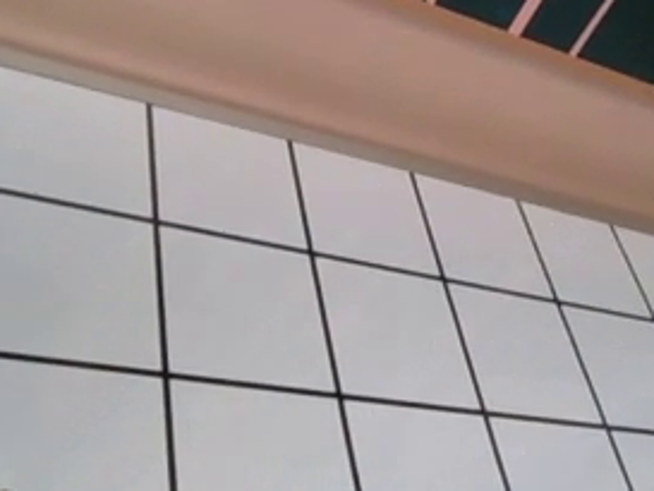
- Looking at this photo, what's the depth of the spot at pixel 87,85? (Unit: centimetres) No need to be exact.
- It's about 58 centimetres away.
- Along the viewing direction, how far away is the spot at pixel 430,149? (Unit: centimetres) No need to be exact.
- 72 centimetres or so.
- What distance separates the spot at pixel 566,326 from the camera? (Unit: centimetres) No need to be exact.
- The spot at pixel 566,326 sits about 66 centimetres away.
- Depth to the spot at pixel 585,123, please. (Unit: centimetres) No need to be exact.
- I'd estimate 74 centimetres.
